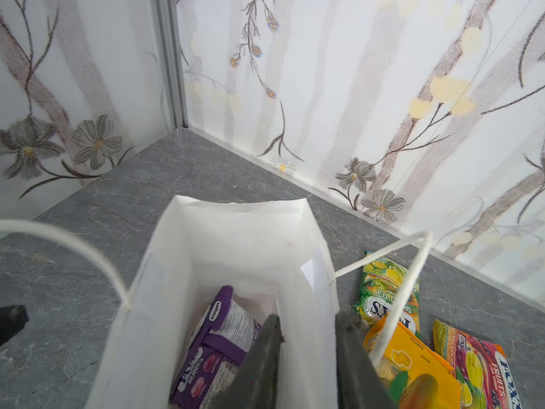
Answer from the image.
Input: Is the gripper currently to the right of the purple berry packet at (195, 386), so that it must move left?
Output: Yes.
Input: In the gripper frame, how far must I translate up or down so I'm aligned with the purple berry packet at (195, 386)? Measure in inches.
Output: Go 7.2in down.
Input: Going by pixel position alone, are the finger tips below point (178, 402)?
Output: No.
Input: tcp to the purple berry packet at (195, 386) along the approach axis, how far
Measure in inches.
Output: Something like 2.7in.
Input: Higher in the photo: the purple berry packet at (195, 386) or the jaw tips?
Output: In the photo, the jaw tips appear higher than the purple berry packet at (195, 386).
